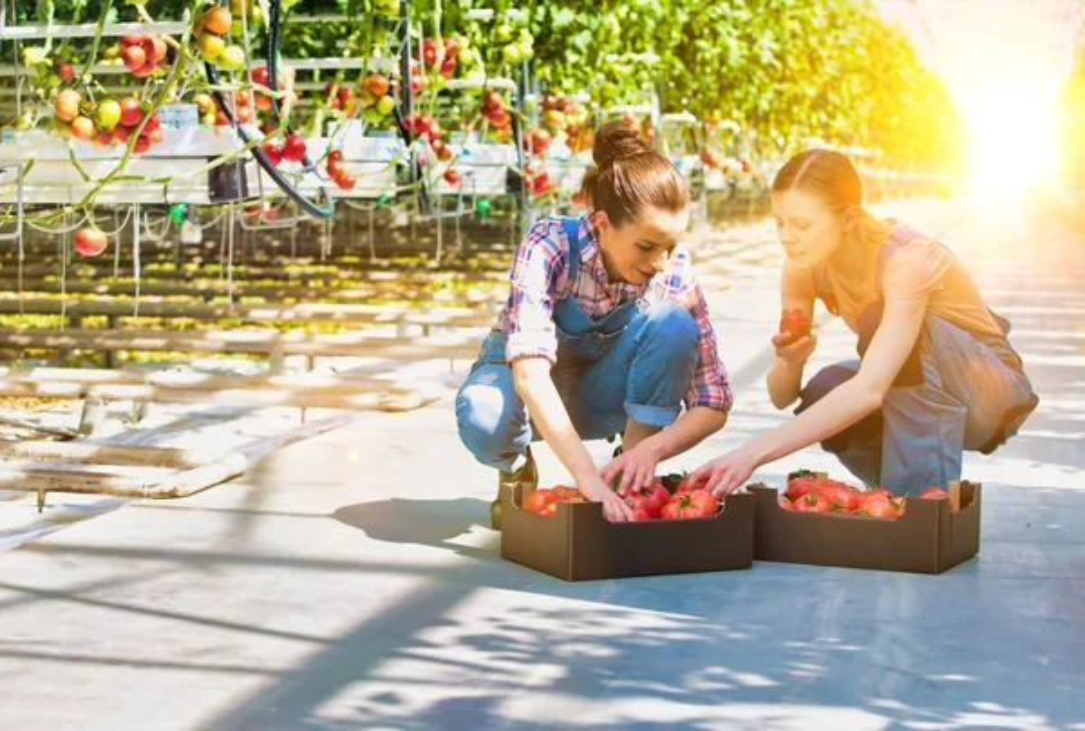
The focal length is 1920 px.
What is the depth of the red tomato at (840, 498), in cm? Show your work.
Edges: (821, 492), (861, 492)
Real size ≈ 8.9 cm
Size in pixels = 861 - 821 = 40 px
Depth = focal length * real size / size in pixels = 1920 * 8.9 / 40 = 427.2 cm
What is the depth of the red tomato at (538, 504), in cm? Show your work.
Edges: (524, 503), (557, 503)
Real size ≈ 7.3 cm
Size in pixels = 557 - 524 = 33 px
Depth = focal length * real size / size in pixels = 1920 * 7.3 / 33 = 424.7 cm
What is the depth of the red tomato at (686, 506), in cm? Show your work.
Edges: (661, 509), (720, 505)
Real size ≈ 12.9 cm
Size in pixels = sqrt((720 - 661)^2 + (509 - 505)^2) = 59 px
Depth = focal length * real size / size in pixels = 1920 * 12.9 / 59 = 419.8 cm
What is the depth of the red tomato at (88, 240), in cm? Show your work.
Edges: (73, 241), (108, 241)
Real size ≈ 9.8 cm
Size in pixels = 108 - 73 = 35 px
Depth = focal length * real size / size in pixels = 1920 * 9.8 / 35 = 537.6 cm
